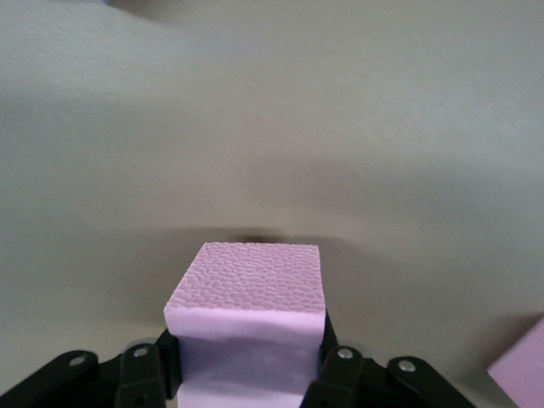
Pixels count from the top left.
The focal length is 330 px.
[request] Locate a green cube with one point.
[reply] No green cube in this image
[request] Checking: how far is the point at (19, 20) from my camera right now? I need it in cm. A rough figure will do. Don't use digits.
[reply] Seventeen centimetres
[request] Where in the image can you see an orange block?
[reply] Not in the image
